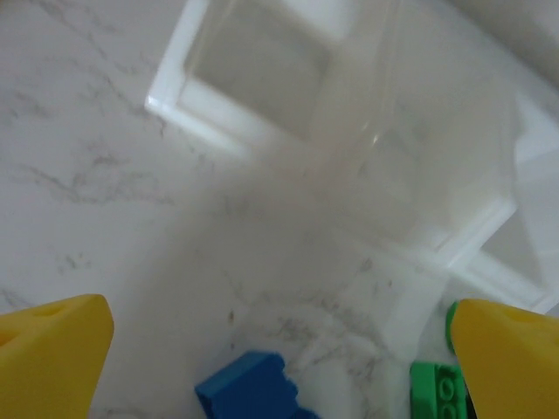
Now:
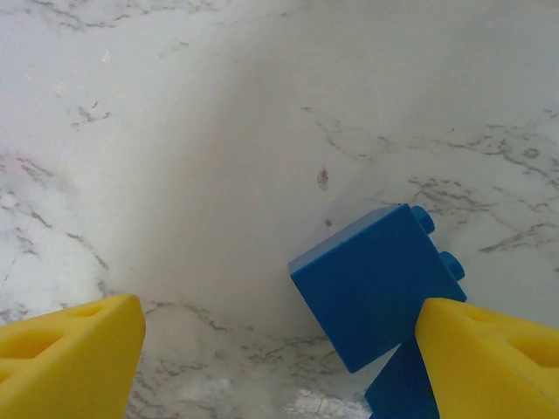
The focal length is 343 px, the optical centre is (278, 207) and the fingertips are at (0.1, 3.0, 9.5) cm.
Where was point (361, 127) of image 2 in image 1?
[253, 286]
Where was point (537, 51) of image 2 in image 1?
[337, 252]
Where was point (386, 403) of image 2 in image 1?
out of view
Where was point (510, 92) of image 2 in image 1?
[326, 273]
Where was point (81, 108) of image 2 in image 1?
[68, 257]
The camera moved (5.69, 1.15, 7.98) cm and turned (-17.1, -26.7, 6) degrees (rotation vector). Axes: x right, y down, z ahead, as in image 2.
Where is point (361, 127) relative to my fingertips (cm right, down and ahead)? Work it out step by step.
Match in image 1: (253, 286)
Lens distortion: small
Corrected for the turn = (253, 286) rotated by (17.1, 26.7, -6) degrees = (423, 176)
Shift in x = 423 - 361 = 62 px
Pixels from centre = 423 - 278 = 145 px
Depth = (focal length · move right - pixels from centre · move ahead) / shift = (343 · 5.69 - 145 · 7.98) / 62 = (1951.67 - 1157.1) / 62 = 794.57 / 62 = 12.8 cm
Right of the camera = (x - centre x) · depth / focal length = (361 - 278) · 12.8 / 343 = 3.1 cm
Down from the camera = (y - centre y) · depth / focal length = (127 - 207) · 12.8 / 343 = -3.0 cm
From the fingertips = (right, down, depth) - fingertips = (3.1, -3.0, 12.8) - (0.1, 3.0, 9.5) = (3.0, -6.0, 3.3) cm
Between the fingers? no
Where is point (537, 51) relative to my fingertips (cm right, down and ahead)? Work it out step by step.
Match in image 1: (337, 252)
Lens distortion: small
Corrected for the turn = (337, 252) rotated by (17.1, 26.7, -6) degrees = (534, 127)
Shift in y = 127 - 51 = 76 px
Pixels from centre = 127 - 207 = -80 px
Depth = (focal length · move down - pixels from centre · move ahead) / shift = (343 · 1.15 - (-80) · 7.98) / 76 = (394.45 - (-638.4)) / 76 = 1032.85 / 76 = 13.6 cm
Right of the camera ≈ 10.4 cm
Down from the camera ≈ -6.3 cm
From the fingertips = (right, down, depth) - fingertips = (10.4, -6.3, 13.6) - (0.1, 3.0, 9.5) = (10.3, -9.3, 4.1) cm
Between the fingers? no
